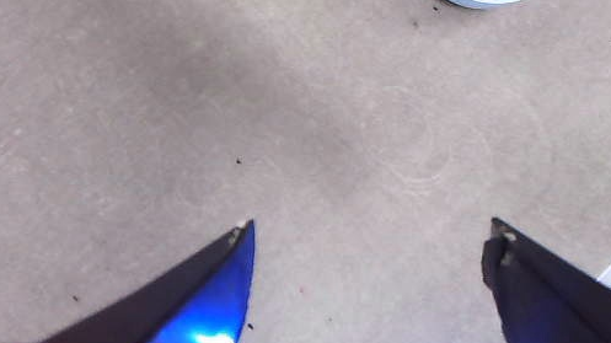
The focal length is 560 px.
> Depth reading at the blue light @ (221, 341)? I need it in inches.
4 inches
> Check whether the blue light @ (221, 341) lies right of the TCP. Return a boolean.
false
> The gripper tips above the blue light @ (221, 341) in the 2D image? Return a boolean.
true
